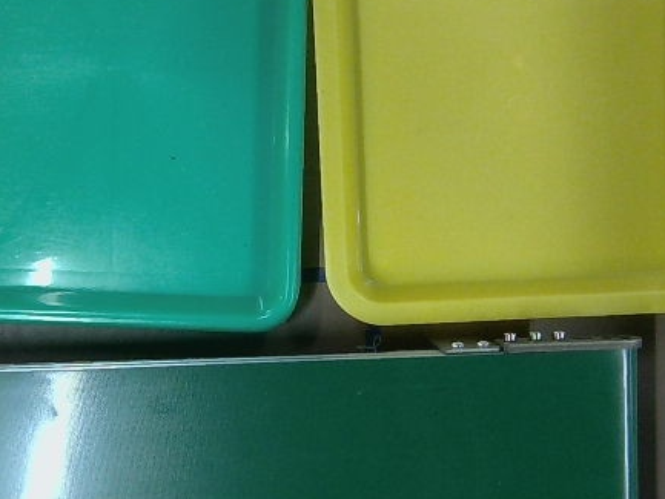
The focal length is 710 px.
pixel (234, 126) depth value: 47.4 cm
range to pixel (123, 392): 41.0 cm
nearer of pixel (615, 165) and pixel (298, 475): Pixel (298, 475)
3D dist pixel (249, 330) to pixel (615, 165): 26.3 cm
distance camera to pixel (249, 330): 45.3 cm
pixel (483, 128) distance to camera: 47.4 cm
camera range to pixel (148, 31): 47.4 cm
